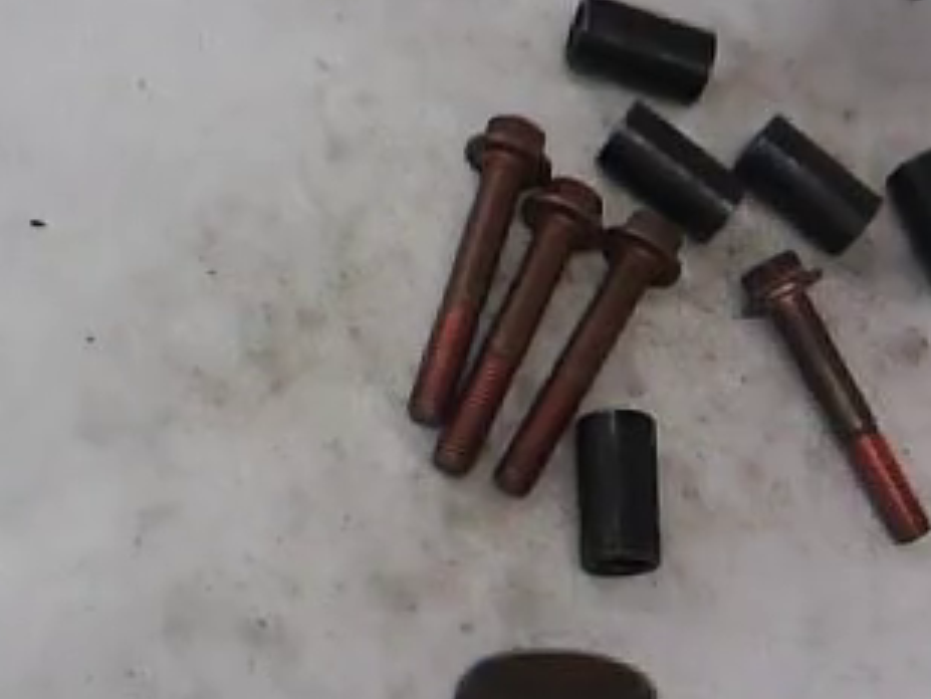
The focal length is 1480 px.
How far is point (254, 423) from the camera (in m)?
0.32
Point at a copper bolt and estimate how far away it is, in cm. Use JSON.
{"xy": [507, 155], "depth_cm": 34.1}
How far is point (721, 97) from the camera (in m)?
0.38
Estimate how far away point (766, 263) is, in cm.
35.0
